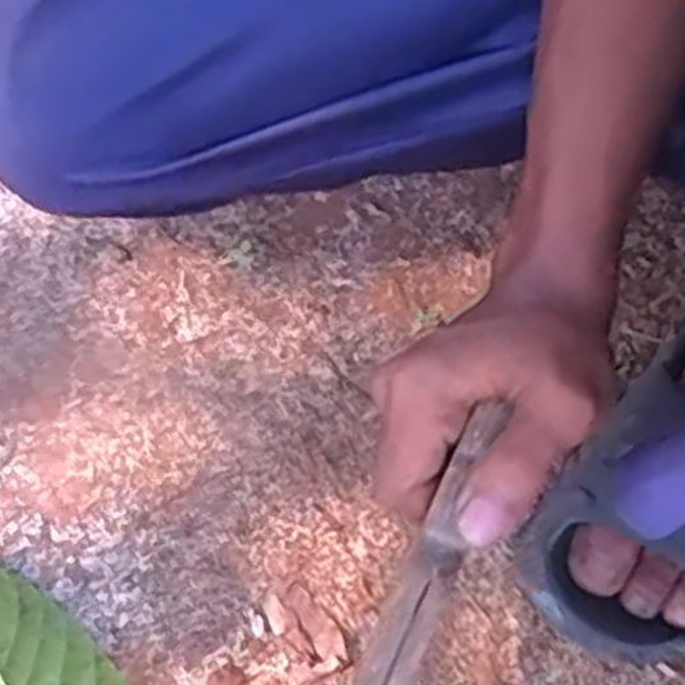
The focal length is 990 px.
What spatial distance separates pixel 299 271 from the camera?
0.58 meters

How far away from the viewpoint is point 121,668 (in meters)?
0.46

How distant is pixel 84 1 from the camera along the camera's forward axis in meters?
0.43

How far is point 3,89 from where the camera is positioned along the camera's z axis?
0.45 meters

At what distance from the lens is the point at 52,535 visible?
48.6 centimetres

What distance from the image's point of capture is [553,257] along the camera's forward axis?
1.281 ft

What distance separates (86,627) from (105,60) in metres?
0.27

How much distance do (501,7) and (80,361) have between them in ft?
0.93

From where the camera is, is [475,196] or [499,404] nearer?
[499,404]

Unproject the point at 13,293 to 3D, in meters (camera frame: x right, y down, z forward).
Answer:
(-0.187, -0.028, 0.551)

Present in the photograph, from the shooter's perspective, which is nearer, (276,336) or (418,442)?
(418,442)

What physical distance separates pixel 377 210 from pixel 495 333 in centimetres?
26.6

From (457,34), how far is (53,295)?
0.26 meters

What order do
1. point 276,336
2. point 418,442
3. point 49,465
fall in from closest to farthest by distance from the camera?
point 418,442, point 49,465, point 276,336

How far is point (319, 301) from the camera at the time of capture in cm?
57.7

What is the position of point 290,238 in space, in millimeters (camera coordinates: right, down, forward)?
(-32, -63, 594)

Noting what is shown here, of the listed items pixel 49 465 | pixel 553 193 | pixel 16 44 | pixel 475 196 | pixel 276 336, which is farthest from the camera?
pixel 475 196

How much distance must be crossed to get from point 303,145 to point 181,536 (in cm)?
20.2

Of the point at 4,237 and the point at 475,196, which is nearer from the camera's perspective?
the point at 4,237

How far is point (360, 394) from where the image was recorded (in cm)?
55.0

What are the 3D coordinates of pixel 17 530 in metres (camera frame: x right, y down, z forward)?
(-0.162, 0.093, 0.485)

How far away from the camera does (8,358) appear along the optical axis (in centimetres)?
53.2

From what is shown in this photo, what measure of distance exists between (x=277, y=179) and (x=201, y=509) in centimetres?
17.1
